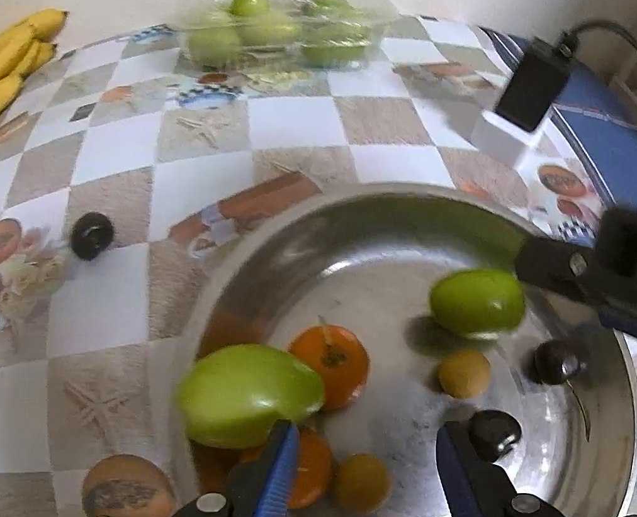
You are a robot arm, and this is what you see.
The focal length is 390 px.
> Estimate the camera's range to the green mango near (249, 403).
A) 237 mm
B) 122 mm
B)
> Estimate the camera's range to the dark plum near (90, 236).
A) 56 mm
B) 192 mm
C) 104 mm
B)
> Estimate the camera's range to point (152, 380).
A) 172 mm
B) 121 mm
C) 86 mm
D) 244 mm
A)
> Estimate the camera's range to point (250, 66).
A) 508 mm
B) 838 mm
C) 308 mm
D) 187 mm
C)
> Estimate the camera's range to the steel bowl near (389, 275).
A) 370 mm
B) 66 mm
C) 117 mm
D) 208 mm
D)
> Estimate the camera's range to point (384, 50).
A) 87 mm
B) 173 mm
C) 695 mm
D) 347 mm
D)
